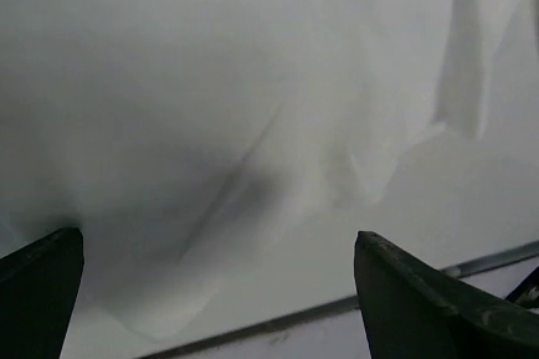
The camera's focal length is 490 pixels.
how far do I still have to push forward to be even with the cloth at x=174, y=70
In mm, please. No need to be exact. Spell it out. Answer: twenty millimetres
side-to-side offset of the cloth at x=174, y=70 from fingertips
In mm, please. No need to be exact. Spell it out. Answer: ten millimetres to the left
